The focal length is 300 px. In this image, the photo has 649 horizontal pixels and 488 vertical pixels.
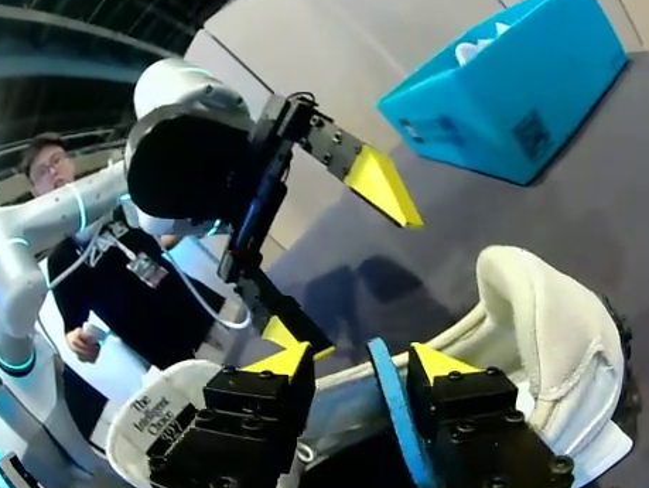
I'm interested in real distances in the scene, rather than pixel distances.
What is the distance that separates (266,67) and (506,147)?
1.503m

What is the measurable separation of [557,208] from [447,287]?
128 millimetres

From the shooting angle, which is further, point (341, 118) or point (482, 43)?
point (341, 118)

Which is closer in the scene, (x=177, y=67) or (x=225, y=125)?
(x=225, y=125)

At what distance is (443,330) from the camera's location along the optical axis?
0.228 metres

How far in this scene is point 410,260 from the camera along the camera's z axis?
0.343 metres

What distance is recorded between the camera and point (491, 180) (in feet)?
1.027

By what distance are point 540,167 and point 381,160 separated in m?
0.232

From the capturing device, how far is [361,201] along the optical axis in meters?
0.667

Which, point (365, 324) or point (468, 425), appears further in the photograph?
point (365, 324)

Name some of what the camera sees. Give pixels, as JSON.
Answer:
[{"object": "blue-edged insole", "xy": [399, 420]}]

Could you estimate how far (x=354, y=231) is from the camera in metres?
0.565

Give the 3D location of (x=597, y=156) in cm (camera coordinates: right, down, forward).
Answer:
(25.5, -8.3, 18.4)

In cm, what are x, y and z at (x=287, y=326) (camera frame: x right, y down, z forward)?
(-2.2, 4.7, 16.6)

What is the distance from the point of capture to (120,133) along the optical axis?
15.751 feet

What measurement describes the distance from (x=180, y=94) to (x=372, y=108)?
1.499 m

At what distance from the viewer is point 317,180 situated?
63.56 inches

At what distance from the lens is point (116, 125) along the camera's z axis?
4.632m
